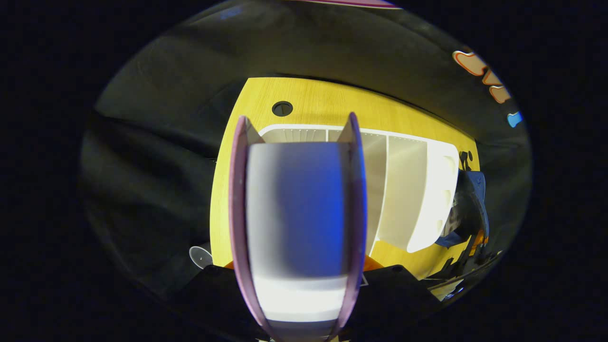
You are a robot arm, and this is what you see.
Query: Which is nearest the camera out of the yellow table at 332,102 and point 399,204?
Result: I'd say point 399,204.
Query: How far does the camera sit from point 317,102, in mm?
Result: Looks like 391mm.
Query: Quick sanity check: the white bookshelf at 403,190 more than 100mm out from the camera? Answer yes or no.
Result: yes
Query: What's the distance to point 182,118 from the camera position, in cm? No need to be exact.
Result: The depth is 34cm.
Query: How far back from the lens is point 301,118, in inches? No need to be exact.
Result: Close to 15in.
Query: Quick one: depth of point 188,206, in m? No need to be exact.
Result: 0.57m or so.
